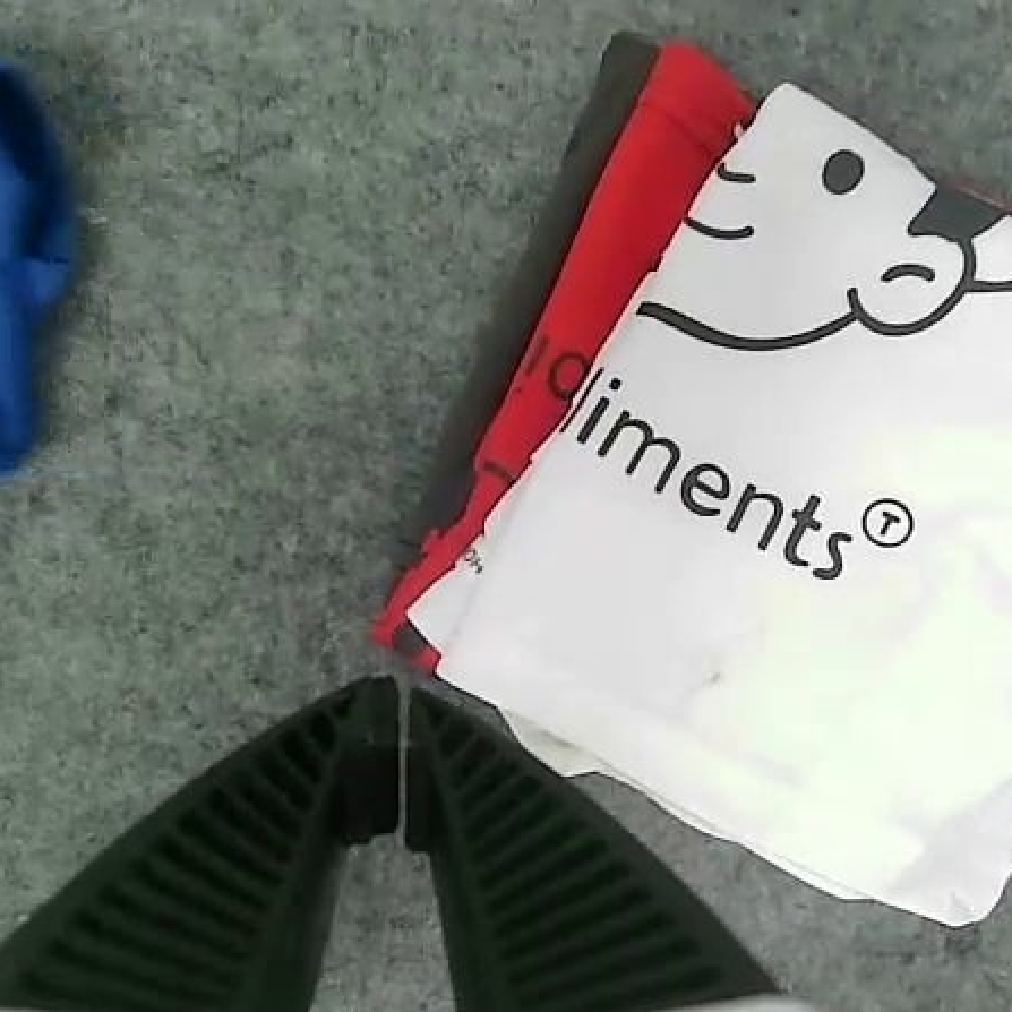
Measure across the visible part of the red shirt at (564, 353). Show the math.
Physical span ≈ 13.9 cm
Edge pixels: (457, 560), (715, 62)
Apparent span = √((715 − 457)² + (560 − 62)²) = 561 px
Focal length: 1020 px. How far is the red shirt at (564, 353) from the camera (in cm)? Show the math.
Distance from the camera = focal length × physical span / apparent span = 1020 × 13.9 / 561 = 25.3 cm
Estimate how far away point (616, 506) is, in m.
0.243
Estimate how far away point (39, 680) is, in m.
0.268
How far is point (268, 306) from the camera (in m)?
0.269
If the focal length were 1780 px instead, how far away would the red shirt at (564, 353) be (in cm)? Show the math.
Distance from the camera = focal length × physical span / apparent span = 1780 × 13.9 / 561 = 44.1 cm
